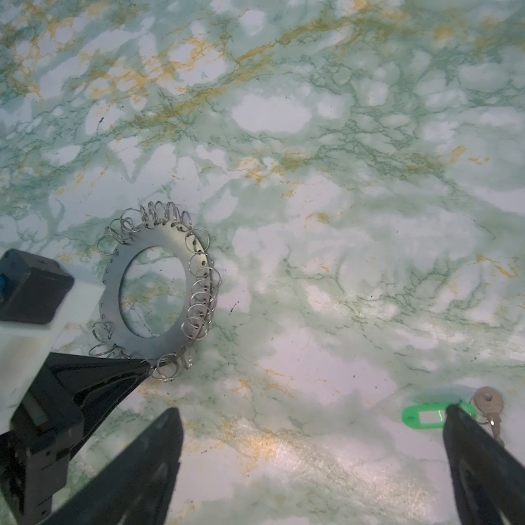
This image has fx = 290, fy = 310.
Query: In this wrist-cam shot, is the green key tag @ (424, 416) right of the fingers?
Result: Yes
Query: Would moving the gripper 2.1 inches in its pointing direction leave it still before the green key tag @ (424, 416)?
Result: Yes
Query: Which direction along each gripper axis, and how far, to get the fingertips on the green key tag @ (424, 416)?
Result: 3.2 inches right, then 3.7 inches down, then 2.9 inches forward
